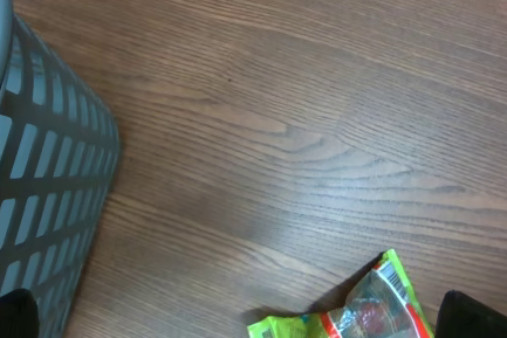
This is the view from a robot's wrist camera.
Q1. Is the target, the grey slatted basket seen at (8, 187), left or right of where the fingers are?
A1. left

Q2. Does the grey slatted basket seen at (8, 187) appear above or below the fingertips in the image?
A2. above

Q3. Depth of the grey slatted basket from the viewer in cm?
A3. approx. 16.9 centimetres

